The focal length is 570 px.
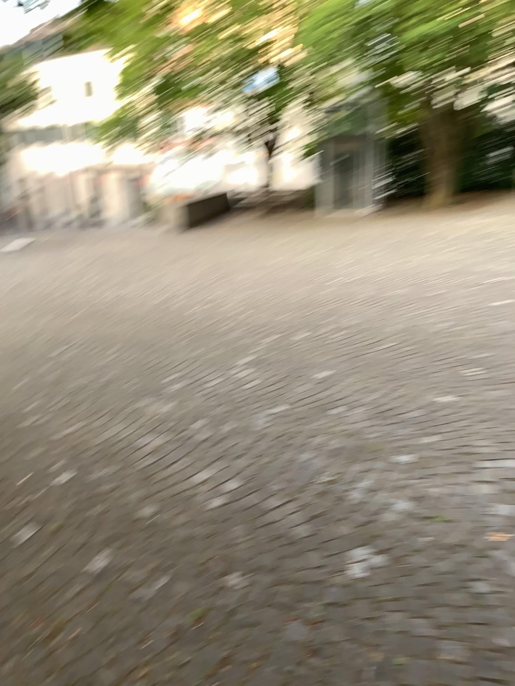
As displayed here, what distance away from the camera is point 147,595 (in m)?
2.37

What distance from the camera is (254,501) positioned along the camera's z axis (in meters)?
2.92

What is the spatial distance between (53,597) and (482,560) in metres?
1.80

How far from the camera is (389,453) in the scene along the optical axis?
127 inches

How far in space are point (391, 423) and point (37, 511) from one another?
2133 mm

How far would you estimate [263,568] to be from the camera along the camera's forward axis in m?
2.44

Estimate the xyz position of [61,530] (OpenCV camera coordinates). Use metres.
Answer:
(-0.99, 0.95, 2.87)

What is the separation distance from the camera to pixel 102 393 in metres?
4.63

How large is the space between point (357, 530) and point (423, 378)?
77.3 inches

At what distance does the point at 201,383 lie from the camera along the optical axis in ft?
15.4

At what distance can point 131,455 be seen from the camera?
355 centimetres

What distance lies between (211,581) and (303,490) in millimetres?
754

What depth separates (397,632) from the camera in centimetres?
205

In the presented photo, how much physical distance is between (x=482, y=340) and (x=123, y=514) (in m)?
3.44

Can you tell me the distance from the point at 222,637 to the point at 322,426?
69.3 inches

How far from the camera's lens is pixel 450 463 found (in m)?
3.05

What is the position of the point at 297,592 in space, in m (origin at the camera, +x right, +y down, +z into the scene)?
(0.16, 1.00, 2.28)

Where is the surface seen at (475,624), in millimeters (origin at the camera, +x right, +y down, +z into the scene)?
(775, 1016, 2047)
